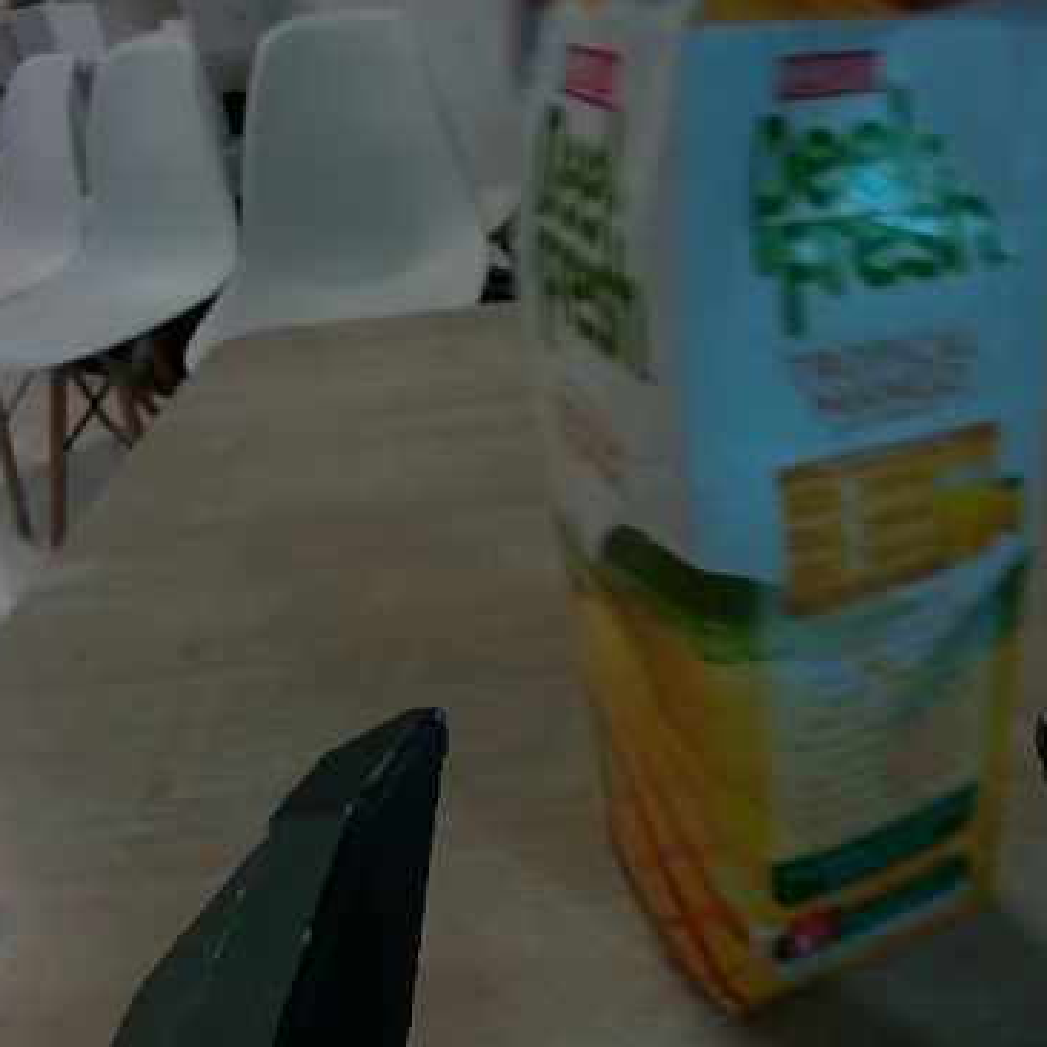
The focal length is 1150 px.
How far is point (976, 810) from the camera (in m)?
0.244
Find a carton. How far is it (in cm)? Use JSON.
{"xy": [808, 441], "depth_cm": 17.6}
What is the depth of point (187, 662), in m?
0.376
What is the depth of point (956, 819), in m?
0.241
